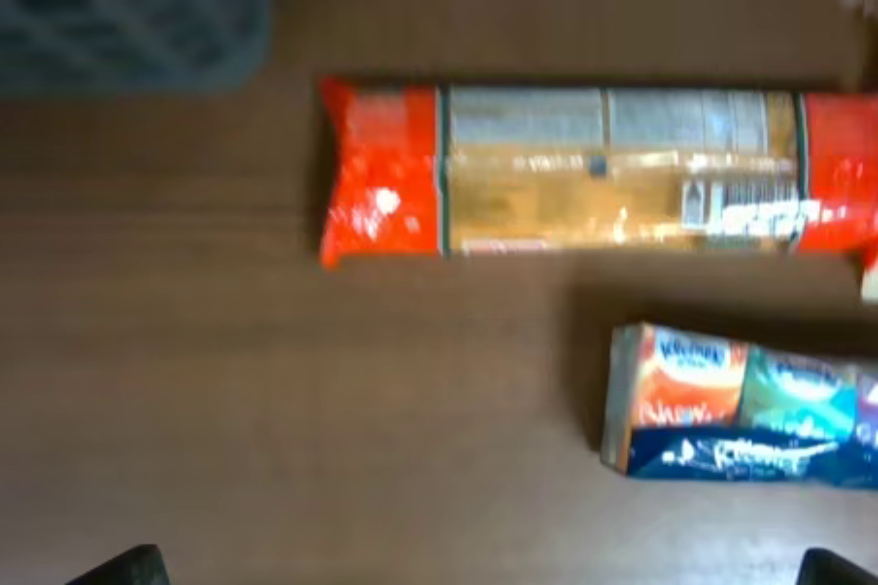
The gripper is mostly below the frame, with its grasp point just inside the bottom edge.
how much further does the gripper need to advance to be level with the multicoloured tissue pack at <729, 411>
Give it in millimeters. A rough figure will do. Around 178 mm
From the jaws, how far left or right is the multicoloured tissue pack at <729, 411> (millimeters)? A rough figure will do. 111 mm to the right
